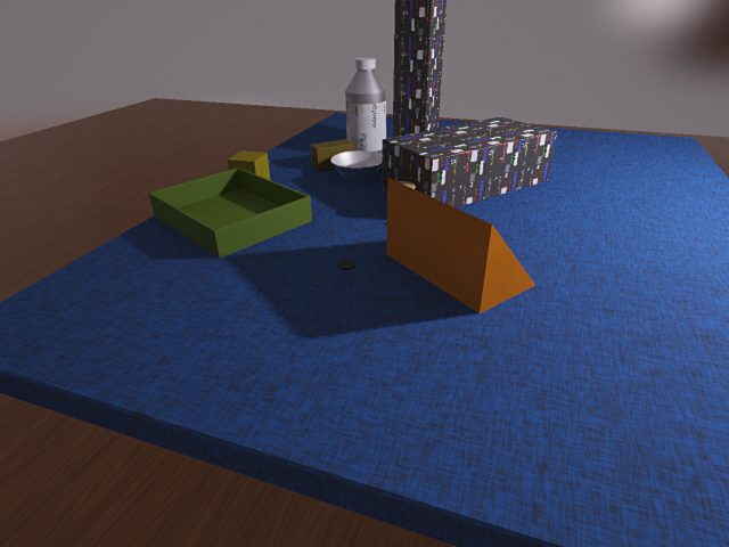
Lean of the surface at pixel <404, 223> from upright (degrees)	0
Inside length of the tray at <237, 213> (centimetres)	15.3
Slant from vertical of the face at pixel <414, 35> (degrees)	0
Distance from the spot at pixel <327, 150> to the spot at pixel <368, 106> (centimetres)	9.7
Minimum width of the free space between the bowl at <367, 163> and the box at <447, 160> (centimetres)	2.9
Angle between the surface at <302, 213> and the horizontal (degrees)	90
